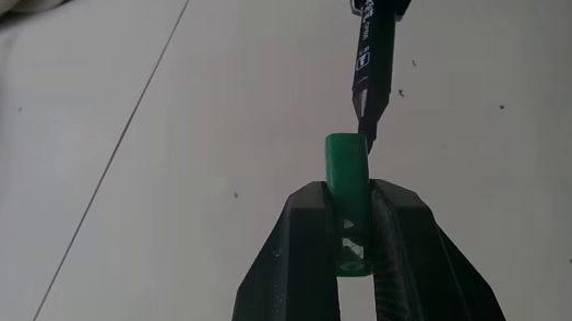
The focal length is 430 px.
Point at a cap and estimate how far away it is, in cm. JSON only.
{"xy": [346, 183], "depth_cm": 9.5}
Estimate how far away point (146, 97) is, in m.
0.271
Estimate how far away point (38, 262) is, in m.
0.214
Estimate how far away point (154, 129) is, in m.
0.250
